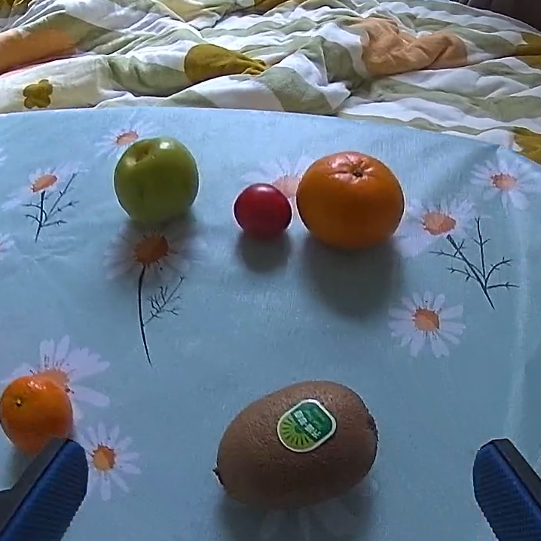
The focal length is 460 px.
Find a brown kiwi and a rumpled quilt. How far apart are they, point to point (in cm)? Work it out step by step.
Brown kiwi: at (298, 444), depth ≈ 16.5 cm
Rumpled quilt: at (276, 41), depth ≈ 82.3 cm
Difference across the image ≈ 60.2 cm
Depth difference = 82.3 - 16.5 = 65.8 cm
Straight-line distance = √(difference across the image² + depth difference²) = √(60.2² + 65.8²) = 89.2 cm
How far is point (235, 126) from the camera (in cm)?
34.0
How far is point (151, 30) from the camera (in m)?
0.828
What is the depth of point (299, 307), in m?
0.242
